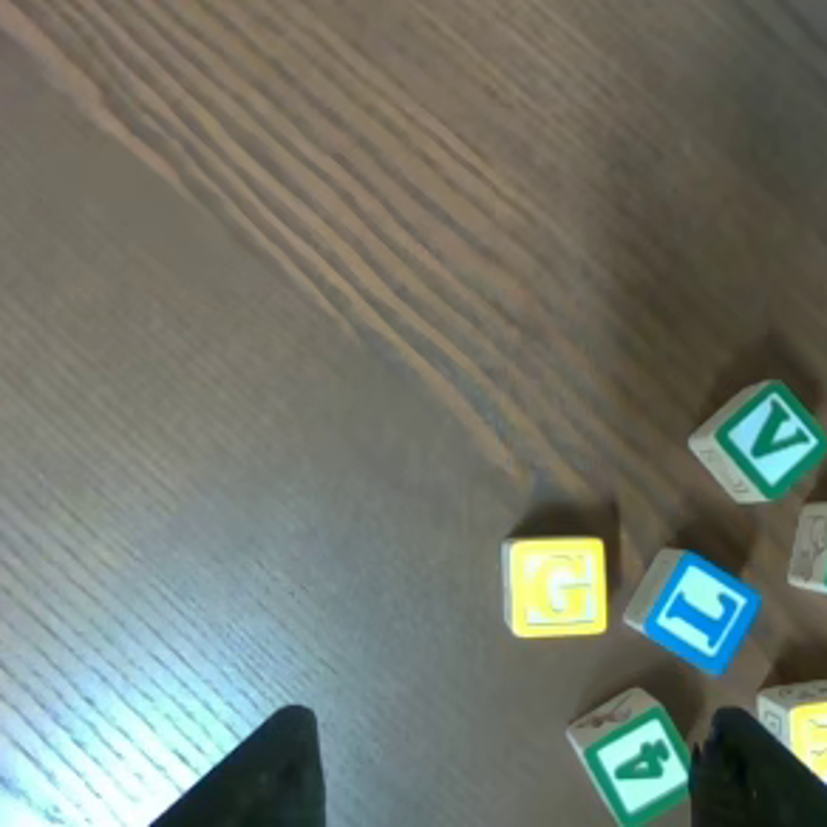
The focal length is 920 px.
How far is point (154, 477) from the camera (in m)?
0.31
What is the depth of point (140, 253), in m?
0.32
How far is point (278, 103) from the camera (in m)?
0.33
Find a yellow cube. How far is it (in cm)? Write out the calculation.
Position in the image: (556, 582)
Endpoints: (505, 587), (604, 587)
Size in the image = 604 - 505 = 99 px
True size ≈ 3.1 cm
Distance from the camera = focal length · true size / size in the image = 920 · 3.1 / 99 = 28.8 cm
